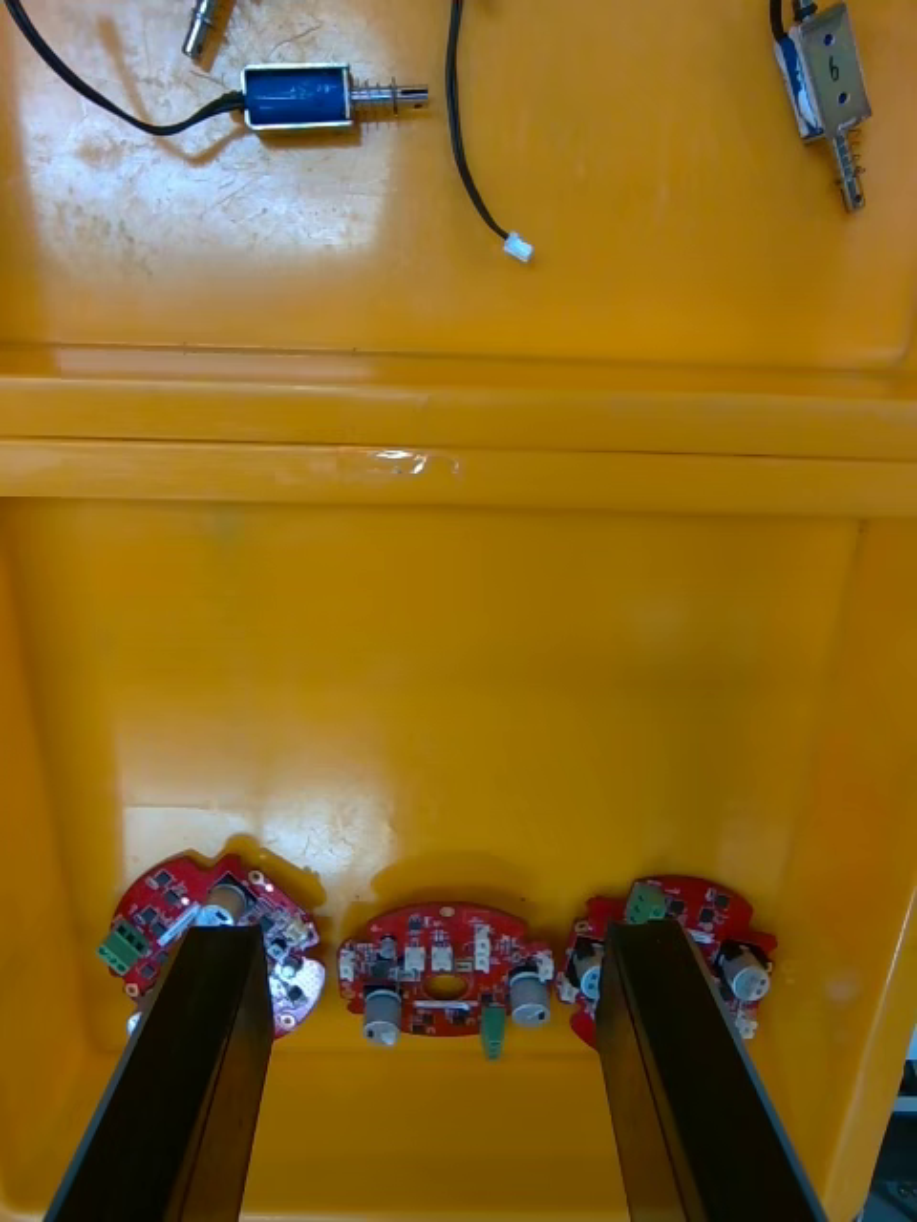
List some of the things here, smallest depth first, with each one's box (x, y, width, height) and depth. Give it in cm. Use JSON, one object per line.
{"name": "black cable white connector", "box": [445, 0, 88, 263], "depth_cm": 22.2}
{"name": "yellow plastic tray", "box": [0, 0, 917, 1222], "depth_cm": 26.3}
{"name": "red circuit board", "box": [338, 903, 216, 134], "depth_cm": 29.9}
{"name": "red circuit board", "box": [111, 853, 214, 186], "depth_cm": 30.3}
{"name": "red circuit board", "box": [556, 874, 222, 174], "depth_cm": 31.4}

